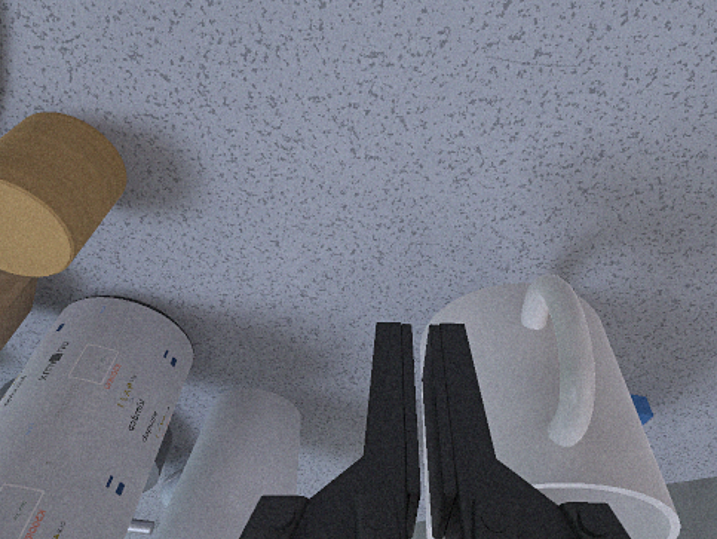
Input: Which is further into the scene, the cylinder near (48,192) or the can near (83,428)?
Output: the can
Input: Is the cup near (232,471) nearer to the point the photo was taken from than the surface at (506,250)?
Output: no
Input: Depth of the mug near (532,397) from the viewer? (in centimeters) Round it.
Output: ~17 centimeters
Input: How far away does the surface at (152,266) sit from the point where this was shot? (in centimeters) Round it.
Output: ~22 centimeters
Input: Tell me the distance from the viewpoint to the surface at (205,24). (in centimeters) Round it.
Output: ~15 centimeters
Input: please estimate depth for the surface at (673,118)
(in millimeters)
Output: ~163 millimeters
